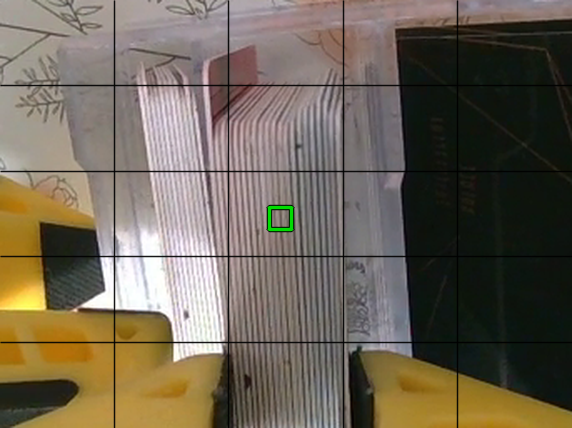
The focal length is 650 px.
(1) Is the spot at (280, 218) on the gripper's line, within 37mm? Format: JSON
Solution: {"result": true}
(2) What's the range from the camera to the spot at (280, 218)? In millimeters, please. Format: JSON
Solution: {"result_mm": 89}
